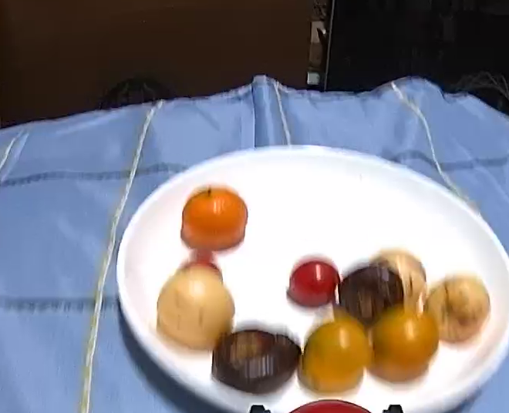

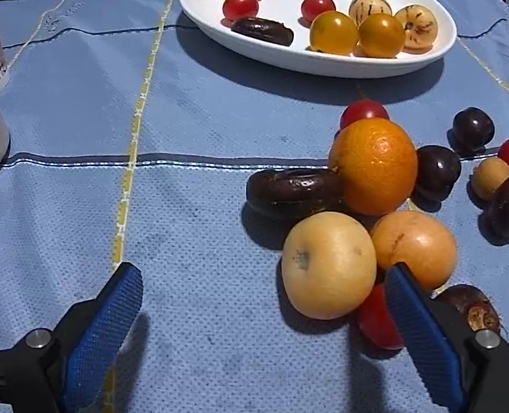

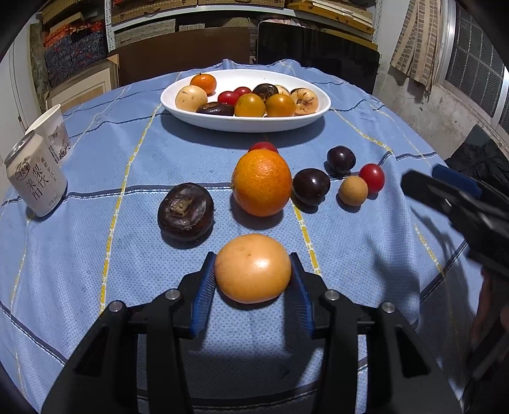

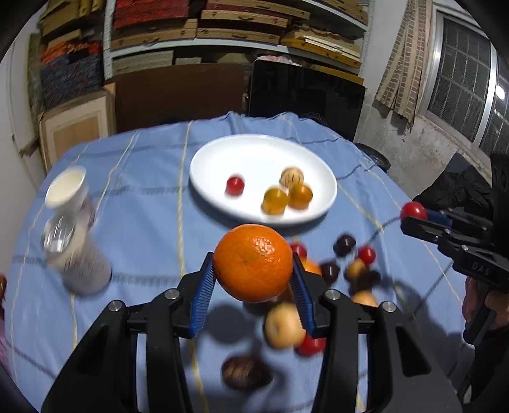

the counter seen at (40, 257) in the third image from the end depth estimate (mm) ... 157
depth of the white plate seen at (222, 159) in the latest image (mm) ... 368
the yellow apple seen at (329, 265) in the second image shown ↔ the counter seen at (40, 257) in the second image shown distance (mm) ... 142
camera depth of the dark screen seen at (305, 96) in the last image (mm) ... 1148
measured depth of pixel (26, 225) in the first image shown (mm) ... 370
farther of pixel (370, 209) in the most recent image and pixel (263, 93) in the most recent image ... pixel (263, 93) in the most recent image
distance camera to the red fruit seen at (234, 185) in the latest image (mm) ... 294
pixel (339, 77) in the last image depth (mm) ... 1093
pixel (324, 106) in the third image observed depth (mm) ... 230
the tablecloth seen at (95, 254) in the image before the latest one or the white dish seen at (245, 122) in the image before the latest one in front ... tablecloth
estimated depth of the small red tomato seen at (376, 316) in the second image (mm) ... 126
